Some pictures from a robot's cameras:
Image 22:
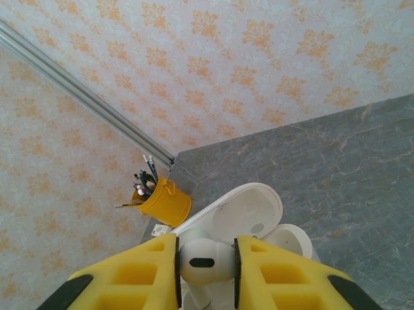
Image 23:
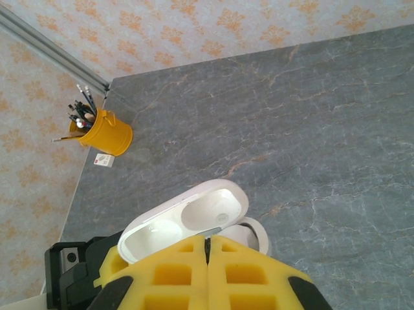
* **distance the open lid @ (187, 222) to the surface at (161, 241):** 1.4 centimeters
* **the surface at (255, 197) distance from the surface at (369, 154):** 19.5 centimeters
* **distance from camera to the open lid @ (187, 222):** 10.6 centimeters
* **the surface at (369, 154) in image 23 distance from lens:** 39.1 centimeters
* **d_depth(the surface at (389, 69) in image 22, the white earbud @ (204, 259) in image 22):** 32.4 centimeters
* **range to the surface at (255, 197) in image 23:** 45.2 centimeters
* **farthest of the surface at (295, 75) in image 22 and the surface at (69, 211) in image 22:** the surface at (69, 211) in image 22
